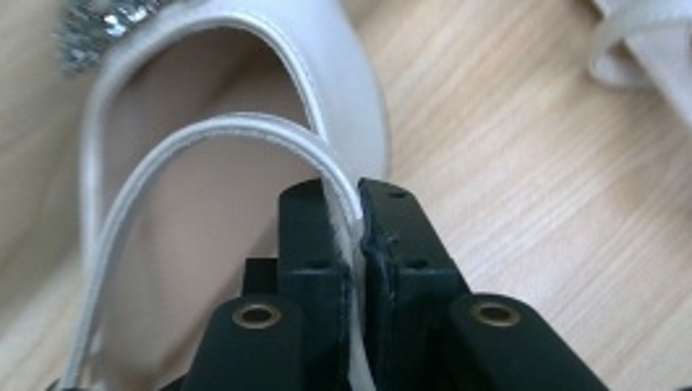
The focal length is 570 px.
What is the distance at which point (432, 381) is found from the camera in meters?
0.086

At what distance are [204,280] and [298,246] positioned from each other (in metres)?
0.083

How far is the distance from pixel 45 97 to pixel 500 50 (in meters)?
0.147

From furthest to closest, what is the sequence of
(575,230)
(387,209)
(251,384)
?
1. (575,230)
2. (387,209)
3. (251,384)

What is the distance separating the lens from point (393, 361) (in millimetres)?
85

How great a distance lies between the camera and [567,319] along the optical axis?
0.187m

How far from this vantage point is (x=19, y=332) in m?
0.153

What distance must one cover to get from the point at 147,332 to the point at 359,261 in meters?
0.094

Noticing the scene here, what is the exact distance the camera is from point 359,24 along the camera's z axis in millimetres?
192

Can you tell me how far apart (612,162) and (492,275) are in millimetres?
59

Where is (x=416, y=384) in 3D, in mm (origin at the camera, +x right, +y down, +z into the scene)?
(11, 29, 86)

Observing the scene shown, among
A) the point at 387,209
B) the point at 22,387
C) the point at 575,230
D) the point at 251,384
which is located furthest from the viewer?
the point at 575,230

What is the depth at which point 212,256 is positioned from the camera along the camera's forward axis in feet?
0.549

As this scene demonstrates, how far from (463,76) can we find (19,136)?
0.463 ft

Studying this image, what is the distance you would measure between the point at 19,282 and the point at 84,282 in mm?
18

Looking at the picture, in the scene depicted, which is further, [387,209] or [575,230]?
[575,230]

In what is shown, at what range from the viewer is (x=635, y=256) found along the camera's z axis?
0.641 ft

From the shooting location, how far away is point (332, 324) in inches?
3.39

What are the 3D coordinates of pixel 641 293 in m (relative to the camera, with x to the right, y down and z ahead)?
(0.098, 0.033, 0.193)

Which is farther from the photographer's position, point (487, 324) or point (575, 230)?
point (575, 230)

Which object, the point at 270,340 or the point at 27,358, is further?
the point at 27,358

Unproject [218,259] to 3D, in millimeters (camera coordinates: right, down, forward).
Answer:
(-39, 19, 168)

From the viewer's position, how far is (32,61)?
16.9 centimetres
